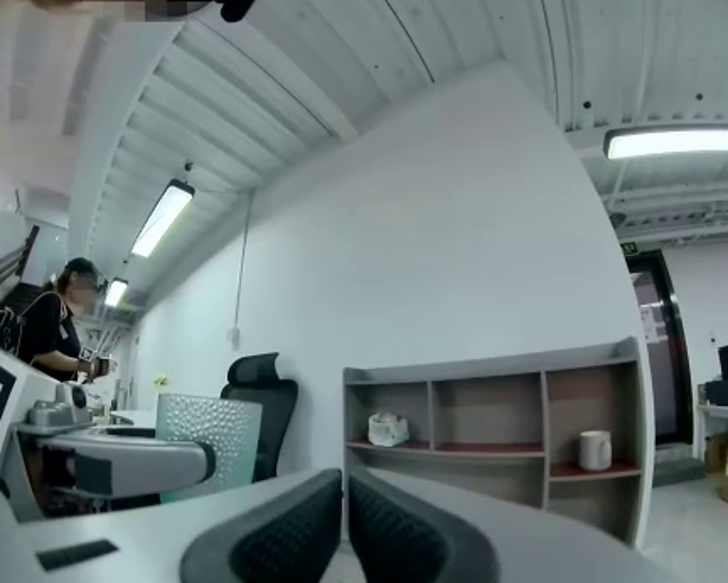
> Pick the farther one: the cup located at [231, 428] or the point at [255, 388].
Farther: the point at [255, 388]
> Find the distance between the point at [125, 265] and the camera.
Around 2.64m.
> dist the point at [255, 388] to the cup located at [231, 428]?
approx 1.13m
